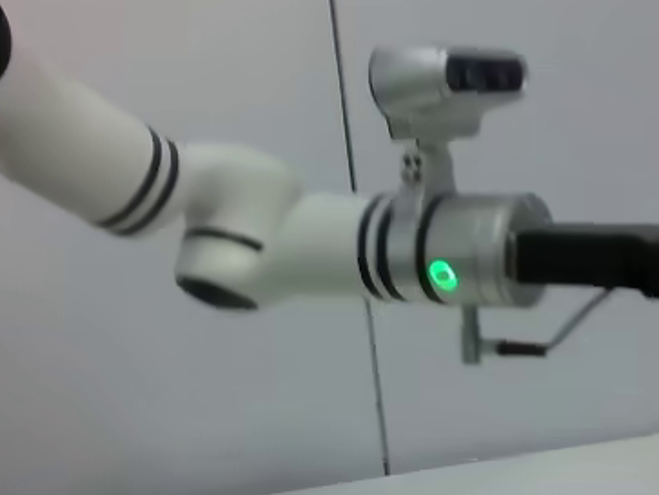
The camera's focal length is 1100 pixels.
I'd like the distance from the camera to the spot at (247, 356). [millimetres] 838
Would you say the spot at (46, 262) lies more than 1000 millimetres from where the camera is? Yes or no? no
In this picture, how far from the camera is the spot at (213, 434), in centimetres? 84.0
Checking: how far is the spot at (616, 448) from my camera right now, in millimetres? 817
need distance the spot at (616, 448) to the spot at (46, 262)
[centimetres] 44.6
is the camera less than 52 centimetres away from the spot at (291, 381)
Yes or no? no
